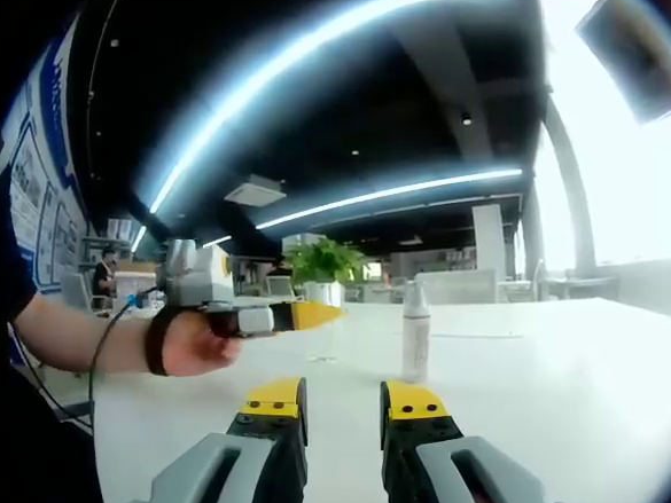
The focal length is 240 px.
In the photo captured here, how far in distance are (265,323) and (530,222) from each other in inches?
213.07

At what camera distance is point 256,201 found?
4.427m

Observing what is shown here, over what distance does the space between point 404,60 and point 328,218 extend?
386.0 centimetres

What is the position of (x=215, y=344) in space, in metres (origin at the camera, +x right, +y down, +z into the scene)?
(-0.129, 0.096, 0.223)

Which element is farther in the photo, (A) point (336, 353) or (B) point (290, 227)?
(B) point (290, 227)

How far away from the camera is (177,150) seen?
8.901ft

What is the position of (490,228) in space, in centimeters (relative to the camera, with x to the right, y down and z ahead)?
(345.8, -56.6, 468.0)

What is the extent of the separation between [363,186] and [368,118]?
164.3 centimetres

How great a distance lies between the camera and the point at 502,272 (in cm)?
443.0

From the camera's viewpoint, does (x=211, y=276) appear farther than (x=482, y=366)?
No

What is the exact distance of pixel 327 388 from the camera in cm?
25.0

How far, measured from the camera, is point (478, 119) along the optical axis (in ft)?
7.446

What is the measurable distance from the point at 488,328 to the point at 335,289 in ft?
2.246

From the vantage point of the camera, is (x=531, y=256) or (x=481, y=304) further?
(x=531, y=256)

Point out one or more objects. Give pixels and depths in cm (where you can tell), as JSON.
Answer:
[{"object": "white table", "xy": [570, 371]}, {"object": "pump bottle", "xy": [418, 330], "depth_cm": 25.6}, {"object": "potted plant", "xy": [321, 264], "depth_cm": 98.9}]

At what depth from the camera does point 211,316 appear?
0.701ft

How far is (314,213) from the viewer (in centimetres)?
508.9

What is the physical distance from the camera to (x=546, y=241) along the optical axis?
2.881 m
